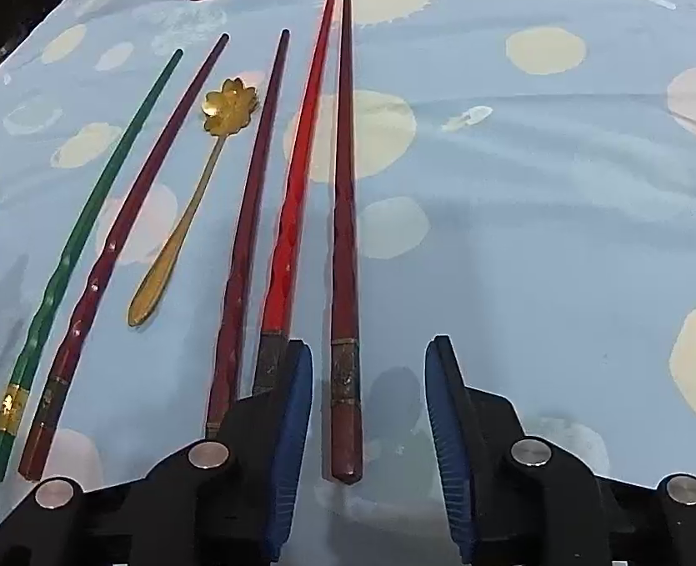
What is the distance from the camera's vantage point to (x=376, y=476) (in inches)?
5.10

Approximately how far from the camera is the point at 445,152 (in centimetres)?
17.8

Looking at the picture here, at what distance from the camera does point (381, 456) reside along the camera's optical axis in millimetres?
132

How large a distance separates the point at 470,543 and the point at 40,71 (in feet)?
1.327

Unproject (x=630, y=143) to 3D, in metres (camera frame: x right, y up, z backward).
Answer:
(0.100, 0.047, -0.159)

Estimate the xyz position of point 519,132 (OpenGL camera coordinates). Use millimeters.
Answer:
(62, 54, -174)

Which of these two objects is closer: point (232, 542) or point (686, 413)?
point (232, 542)

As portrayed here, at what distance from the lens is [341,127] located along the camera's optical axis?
196 millimetres

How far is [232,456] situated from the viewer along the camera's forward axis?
3.14 inches

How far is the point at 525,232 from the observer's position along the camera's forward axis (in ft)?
0.504

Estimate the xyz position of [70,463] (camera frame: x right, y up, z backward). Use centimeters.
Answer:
(-9.5, -6.4, -15.1)

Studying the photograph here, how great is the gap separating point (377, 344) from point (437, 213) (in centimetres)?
4.9

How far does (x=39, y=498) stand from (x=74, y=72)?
0.321m

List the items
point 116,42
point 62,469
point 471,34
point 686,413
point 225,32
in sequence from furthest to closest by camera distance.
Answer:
point 116,42 → point 225,32 → point 471,34 → point 62,469 → point 686,413

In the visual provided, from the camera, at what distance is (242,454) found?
0.083 metres

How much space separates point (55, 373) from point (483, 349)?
0.150 m

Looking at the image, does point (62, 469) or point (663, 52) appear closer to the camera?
point (62, 469)

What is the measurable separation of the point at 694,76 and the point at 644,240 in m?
0.091

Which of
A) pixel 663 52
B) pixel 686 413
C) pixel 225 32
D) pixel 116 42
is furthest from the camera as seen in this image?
pixel 116 42

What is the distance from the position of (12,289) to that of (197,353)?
4.52 inches

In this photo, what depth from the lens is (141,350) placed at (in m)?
0.168

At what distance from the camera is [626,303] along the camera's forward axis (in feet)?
0.438

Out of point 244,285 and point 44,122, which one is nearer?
point 244,285
